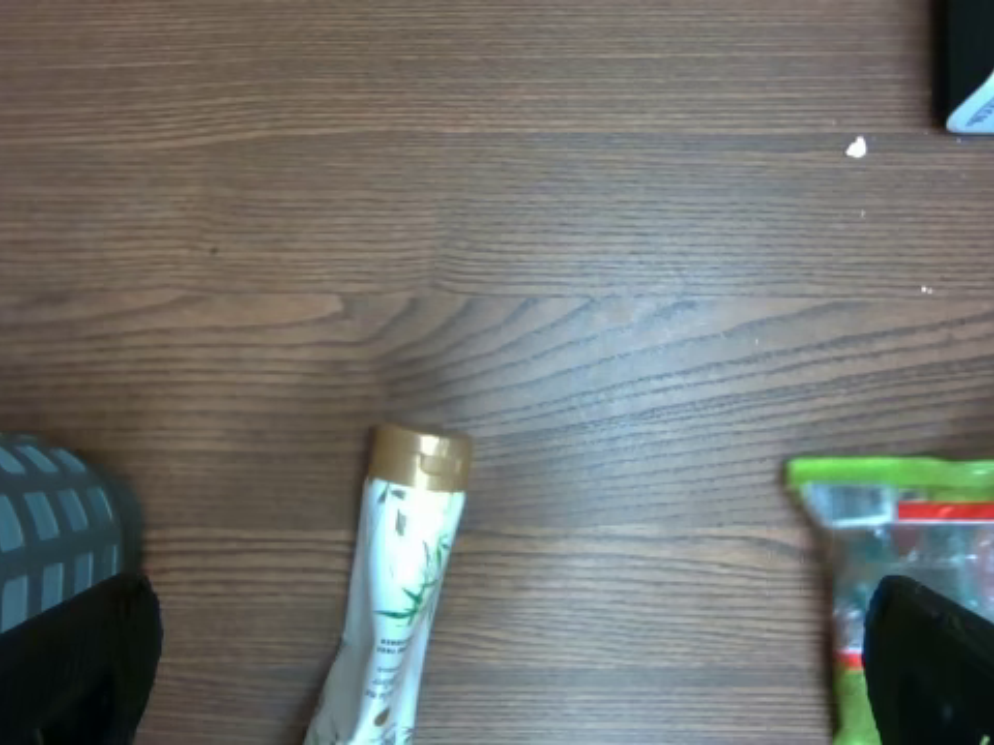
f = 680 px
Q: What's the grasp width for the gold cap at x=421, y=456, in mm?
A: 27 millimetres
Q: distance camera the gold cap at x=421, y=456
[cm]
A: 30.2 centimetres
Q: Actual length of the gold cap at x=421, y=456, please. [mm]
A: 45 millimetres
